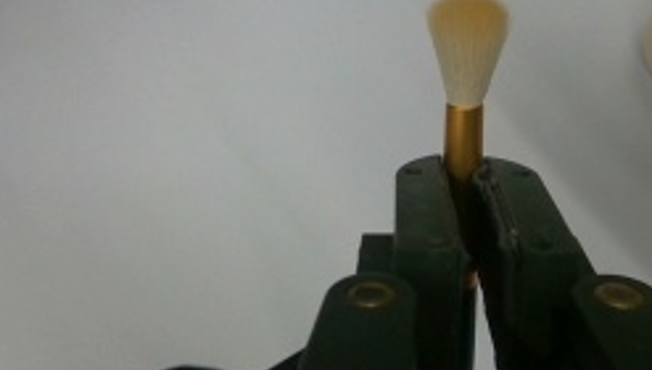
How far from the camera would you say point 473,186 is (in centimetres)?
8.1

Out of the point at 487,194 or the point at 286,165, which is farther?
the point at 286,165

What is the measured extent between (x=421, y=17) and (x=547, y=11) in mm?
49

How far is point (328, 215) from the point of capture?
21.9cm

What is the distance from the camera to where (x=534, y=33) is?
21.0cm

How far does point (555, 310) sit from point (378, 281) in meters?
0.023

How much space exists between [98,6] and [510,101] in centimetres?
17.5

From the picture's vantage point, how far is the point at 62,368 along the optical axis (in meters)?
0.234

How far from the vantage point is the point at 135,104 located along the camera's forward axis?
244 mm

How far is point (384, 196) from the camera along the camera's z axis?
0.704 ft

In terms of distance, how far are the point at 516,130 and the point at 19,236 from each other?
198 millimetres

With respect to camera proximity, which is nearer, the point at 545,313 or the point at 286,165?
the point at 545,313

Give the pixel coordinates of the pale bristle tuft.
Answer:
(468, 43)

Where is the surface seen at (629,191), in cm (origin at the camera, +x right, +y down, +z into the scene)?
(11.0, 0.3, 19.4)

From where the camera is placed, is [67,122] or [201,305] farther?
[67,122]

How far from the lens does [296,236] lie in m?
0.220

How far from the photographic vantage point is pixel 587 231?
19.6cm

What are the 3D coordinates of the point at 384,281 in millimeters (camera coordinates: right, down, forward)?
(8, 12, 72)
